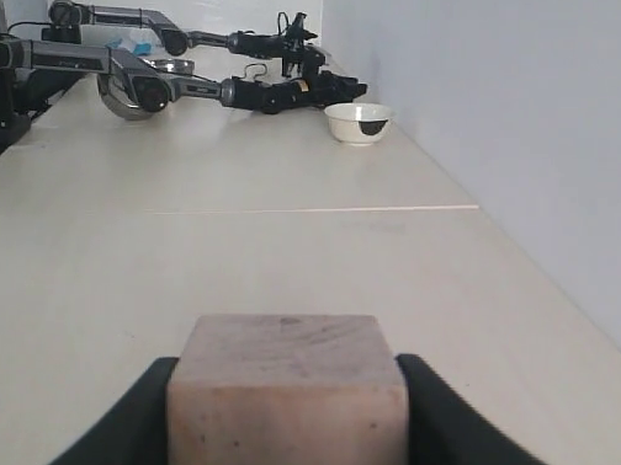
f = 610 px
Q1. From the camera's point of view, which is nearer: the surface at <462, 84> or the tiny pale wooden cube located at <285, 442>?
A1. tiny pale wooden cube located at <285, 442>

Q2. From the camera's point of view, which is nearer: the surface at <451, 62> or the surface at <589, 32>?
A2. surface at <589, 32>

Q3. From the camera's point of view, which is nearer: the surface at <12, 346> or the surface at <102, 131>?
A3. surface at <12, 346>

Q4. From the camera's point of view, which is nearer: the surface at <95, 54> or the surface at <357, 238>?
A4. surface at <357, 238>

